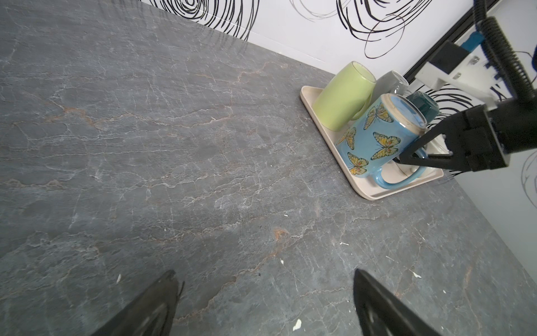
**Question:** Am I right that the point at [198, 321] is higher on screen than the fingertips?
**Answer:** No.

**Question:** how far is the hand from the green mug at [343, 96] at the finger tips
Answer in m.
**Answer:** About 0.339 metres.

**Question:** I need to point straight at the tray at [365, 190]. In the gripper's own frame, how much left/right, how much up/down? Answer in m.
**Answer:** It's 0.178 metres right and 0.096 metres down in the gripper's frame.

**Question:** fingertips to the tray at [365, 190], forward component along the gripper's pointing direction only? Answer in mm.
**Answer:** Around 223 millimetres to go.

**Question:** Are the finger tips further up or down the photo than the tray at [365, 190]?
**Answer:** In the photo, the finger tips appear further down.

